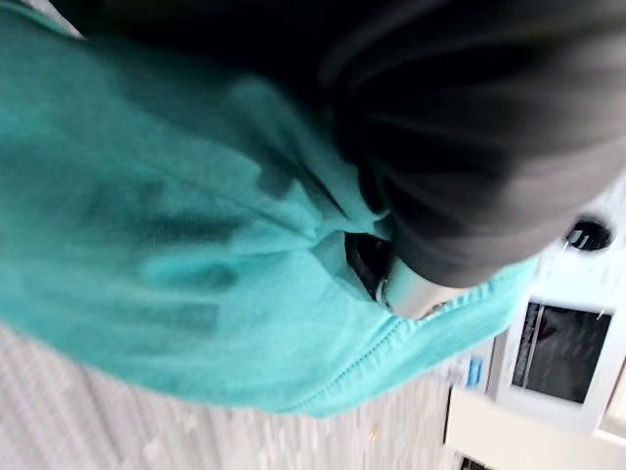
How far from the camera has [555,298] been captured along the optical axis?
1.300 feet

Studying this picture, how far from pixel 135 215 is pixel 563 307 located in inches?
18.90

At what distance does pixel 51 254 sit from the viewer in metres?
0.10

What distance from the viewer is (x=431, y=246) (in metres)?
0.07

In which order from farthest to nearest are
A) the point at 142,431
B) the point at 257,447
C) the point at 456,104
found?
the point at 257,447, the point at 142,431, the point at 456,104

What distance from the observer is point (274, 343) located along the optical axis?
0.394ft

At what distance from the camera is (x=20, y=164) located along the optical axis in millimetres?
80

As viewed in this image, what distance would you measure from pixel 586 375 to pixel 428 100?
0.52 metres

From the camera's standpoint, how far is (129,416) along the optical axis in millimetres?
720

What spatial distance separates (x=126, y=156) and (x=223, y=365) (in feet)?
0.27

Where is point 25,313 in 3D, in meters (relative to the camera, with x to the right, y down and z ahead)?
(-0.102, 0.022, 0.106)

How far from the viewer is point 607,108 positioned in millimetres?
45

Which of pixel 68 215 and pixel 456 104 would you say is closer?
pixel 456 104

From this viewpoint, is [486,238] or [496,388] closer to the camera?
[486,238]

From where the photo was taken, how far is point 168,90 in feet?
0.26

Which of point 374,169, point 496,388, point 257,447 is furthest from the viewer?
point 257,447

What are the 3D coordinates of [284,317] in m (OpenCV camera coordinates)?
(-0.014, 0.025, 0.116)

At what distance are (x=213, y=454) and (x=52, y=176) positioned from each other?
102.6cm

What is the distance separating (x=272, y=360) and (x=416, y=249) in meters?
0.08

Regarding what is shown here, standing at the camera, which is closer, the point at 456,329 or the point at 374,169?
the point at 374,169

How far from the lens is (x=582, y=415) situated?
0.43 m

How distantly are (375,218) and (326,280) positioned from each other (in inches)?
1.34

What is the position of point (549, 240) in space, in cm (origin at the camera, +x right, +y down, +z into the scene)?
(4.9, -0.2, 6.7)
